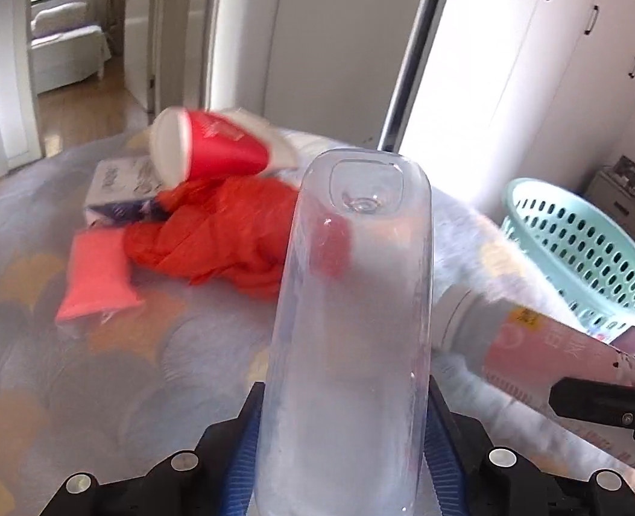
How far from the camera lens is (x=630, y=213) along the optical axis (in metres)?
1.537

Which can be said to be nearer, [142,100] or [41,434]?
[41,434]

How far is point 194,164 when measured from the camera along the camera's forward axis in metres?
0.192

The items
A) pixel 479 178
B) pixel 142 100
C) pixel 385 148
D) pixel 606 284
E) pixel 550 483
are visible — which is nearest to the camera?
pixel 550 483

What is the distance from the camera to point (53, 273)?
0.650ft

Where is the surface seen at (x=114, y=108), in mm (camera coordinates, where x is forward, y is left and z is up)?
(2282, 1500, 1128)

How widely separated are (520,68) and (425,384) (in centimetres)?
100.1

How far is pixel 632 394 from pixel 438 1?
2.244 feet

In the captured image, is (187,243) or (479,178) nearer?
(187,243)

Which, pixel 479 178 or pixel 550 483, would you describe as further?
pixel 479 178

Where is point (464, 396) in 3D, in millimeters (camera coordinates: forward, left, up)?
(184, -81, -76)

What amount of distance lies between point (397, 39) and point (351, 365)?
0.717m

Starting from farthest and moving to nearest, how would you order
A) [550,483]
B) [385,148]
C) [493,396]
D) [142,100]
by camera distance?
[142,100]
[385,148]
[493,396]
[550,483]

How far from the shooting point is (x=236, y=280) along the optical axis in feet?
0.670

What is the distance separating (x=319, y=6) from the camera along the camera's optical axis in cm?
78.2

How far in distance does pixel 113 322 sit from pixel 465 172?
0.994 meters

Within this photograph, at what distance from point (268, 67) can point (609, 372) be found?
1.173m

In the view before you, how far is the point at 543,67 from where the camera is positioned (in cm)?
82.5

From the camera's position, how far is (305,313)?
3.91 inches

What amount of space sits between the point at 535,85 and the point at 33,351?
1.199 m

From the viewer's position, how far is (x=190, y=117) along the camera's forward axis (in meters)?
0.190

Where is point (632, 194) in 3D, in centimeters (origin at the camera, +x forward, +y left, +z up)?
(155.5, -180.8, 43.6)

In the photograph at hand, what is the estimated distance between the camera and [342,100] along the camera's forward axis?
2.694 ft
